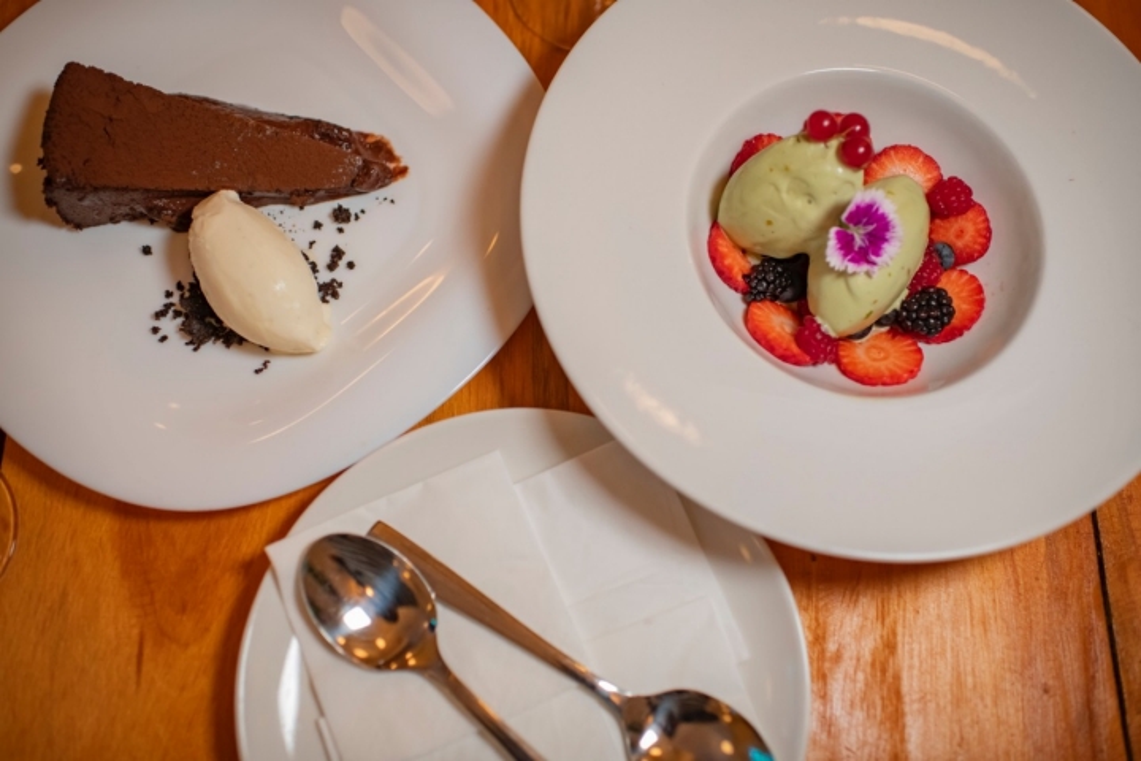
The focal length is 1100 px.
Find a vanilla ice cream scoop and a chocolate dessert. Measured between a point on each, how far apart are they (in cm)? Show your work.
Vanilla ice cream scoop: at (255, 276), depth ≈ 37.3 cm
Chocolate dessert: at (190, 152), depth ≈ 39.9 cm
Gap in the image plane ≈ 5.6 cm
Depth gap = 39.9 - 37.3 = 2.6 cm
Total distance = √(gap in the image plane² + depth gap²) = √(5.6² + 2.6²) = 6.2 cm
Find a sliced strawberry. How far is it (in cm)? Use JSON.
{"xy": [880, 359], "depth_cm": 35.7}
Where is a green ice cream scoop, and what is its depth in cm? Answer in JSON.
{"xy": [881, 284], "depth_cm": 34.4}
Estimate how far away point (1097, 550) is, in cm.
35.9
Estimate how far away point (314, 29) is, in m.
0.411
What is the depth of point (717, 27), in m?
0.357
